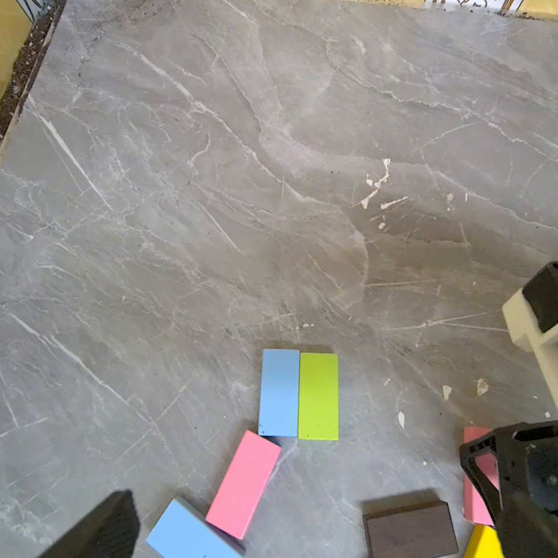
Q: If a waterline drawn on the image rose steadily from its bottom edge, which of the pink block at pixel (258, 453) or the light blue block at pixel (202, 553) would it reach last?
A: the pink block
Q: Would sliding the light blue block at pixel (202, 553) a little leftward in the image bring it nearer to the green block at pixel (317, 411)?
A: no
Q: Using column numbers that increase to the right, is the column of the green block at pixel (317, 411) the bigger number compared with the light blue block at pixel (202, 553)?
A: yes
